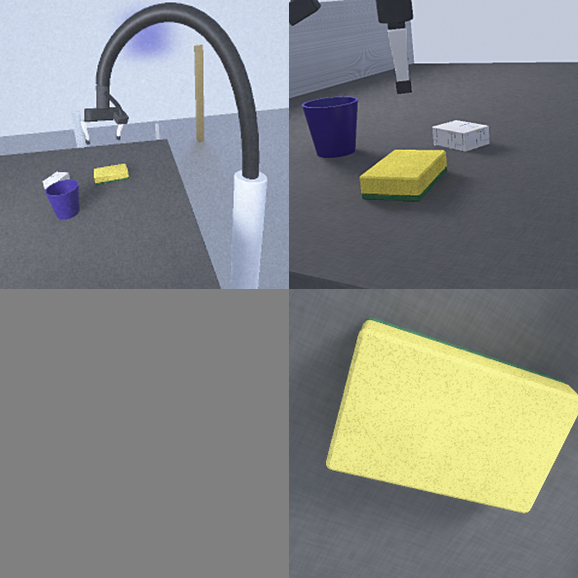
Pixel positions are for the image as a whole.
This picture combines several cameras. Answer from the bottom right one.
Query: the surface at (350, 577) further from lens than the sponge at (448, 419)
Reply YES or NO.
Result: YES
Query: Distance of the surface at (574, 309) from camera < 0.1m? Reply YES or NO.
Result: NO
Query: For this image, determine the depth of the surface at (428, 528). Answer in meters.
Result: Around 0.268m
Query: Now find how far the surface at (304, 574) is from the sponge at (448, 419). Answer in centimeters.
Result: Around 15.4cm
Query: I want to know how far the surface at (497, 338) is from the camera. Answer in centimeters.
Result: Around 21.5cm
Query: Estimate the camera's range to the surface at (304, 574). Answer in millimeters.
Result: Around 279mm
